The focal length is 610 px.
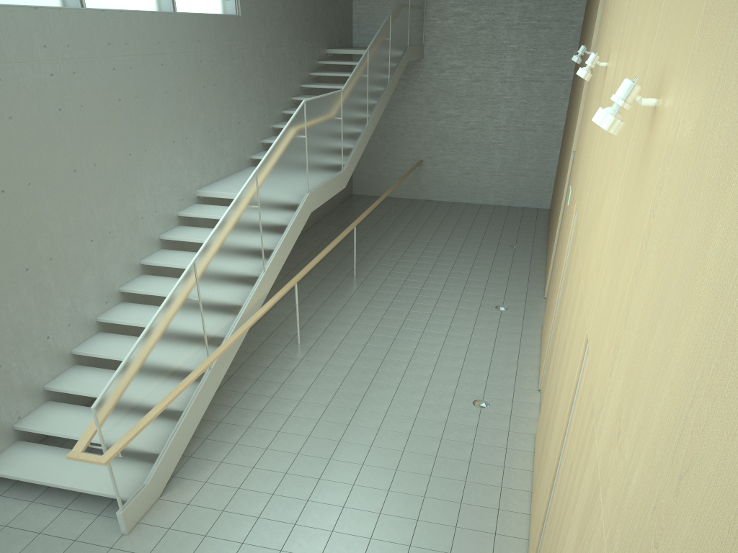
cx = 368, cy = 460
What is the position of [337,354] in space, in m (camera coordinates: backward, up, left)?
(-7.68, 1.32, 0.39)

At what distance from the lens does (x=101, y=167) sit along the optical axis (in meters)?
6.23

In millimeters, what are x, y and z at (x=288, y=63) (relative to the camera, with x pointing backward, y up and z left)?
(-10196, 6599, 1338)

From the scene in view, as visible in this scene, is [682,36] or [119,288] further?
[119,288]

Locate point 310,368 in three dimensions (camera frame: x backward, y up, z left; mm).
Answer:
(-7363, 1099, 698)

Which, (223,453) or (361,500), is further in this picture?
(223,453)

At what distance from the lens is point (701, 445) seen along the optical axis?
3.91 feet

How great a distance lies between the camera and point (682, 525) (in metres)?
1.23

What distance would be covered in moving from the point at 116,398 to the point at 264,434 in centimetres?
183

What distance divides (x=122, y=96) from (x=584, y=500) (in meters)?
6.51

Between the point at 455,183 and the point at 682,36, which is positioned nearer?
the point at 682,36

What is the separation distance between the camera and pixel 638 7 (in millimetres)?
3367

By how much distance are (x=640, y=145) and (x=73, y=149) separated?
538 centimetres

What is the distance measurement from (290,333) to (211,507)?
11.9ft

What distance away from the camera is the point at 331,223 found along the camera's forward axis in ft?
41.8

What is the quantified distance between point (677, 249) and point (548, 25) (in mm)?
13587

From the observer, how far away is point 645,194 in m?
2.23

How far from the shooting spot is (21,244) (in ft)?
17.7

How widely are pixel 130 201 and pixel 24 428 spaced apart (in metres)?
2.87

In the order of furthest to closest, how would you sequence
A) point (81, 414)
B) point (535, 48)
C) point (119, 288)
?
point (535, 48)
point (119, 288)
point (81, 414)

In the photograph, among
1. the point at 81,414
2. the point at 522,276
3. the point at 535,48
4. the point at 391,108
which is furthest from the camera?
the point at 391,108

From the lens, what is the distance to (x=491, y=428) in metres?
6.32

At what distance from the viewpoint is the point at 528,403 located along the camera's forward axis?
22.1ft
